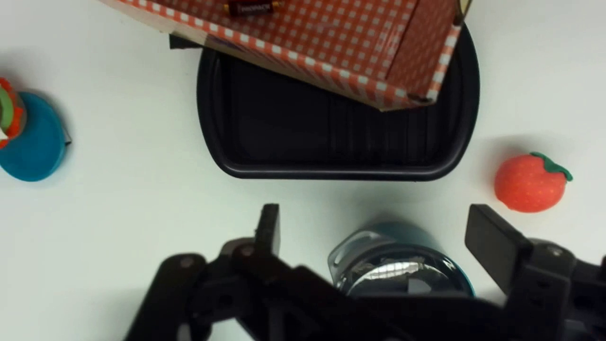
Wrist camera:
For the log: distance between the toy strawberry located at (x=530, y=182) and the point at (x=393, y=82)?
Roughly 0.150 m.
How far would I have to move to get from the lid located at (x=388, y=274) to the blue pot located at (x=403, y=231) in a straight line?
Roughly 0.060 m.
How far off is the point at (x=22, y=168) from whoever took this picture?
Roughly 0.398 m.
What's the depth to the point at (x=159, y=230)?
Roughly 0.394 m.
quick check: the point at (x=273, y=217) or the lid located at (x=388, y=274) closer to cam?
The point at (x=273, y=217).
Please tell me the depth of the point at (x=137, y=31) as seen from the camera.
Roughly 0.364 m.
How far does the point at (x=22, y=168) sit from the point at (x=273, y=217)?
Roughly 0.404 m.
